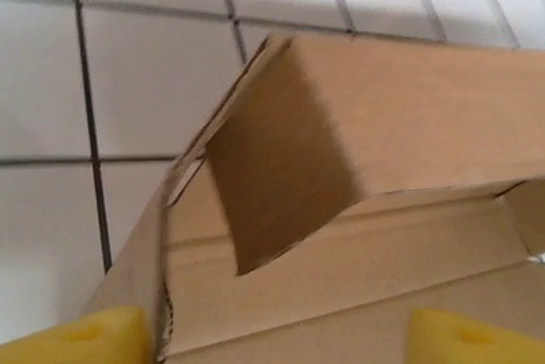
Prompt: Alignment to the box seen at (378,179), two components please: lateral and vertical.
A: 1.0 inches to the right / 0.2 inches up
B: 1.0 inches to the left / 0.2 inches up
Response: A: 1.0 inches to the right / 0.2 inches up

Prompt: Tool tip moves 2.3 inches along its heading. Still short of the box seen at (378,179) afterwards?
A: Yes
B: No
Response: B: No

